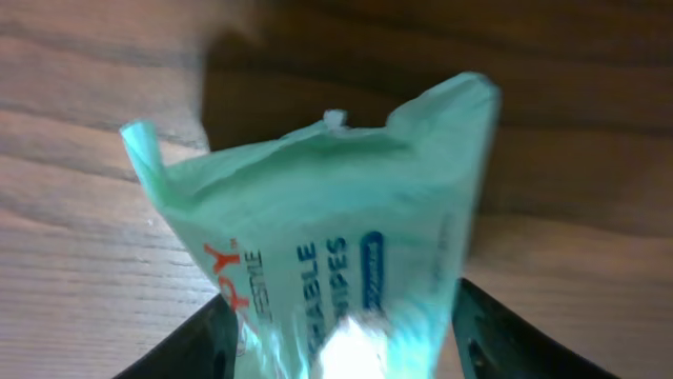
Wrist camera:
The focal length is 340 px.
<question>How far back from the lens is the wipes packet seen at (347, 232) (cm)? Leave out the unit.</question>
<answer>8.0</answer>
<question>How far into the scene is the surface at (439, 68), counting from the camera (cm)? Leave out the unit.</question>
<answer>8.0</answer>
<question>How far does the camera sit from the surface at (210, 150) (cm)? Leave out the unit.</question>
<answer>9.0</answer>
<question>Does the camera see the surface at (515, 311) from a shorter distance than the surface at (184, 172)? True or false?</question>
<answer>False</answer>
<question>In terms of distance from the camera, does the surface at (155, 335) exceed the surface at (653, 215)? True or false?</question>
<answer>True</answer>
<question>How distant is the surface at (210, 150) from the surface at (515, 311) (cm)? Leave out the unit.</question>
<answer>11.0</answer>
